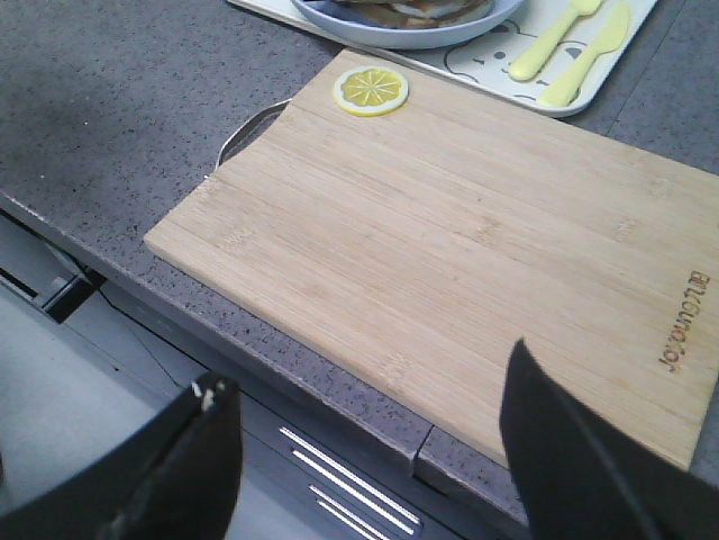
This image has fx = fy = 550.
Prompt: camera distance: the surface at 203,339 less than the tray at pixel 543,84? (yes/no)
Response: yes

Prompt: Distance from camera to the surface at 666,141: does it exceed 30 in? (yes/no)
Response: no

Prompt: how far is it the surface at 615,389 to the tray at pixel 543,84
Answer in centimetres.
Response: Around 26.1 cm, point to point.

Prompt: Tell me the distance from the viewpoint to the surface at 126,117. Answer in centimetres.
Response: Estimated at 44.9 cm.

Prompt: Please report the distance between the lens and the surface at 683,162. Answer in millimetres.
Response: Its depth is about 396 mm.

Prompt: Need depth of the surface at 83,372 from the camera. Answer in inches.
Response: Estimated at 47.6 in.

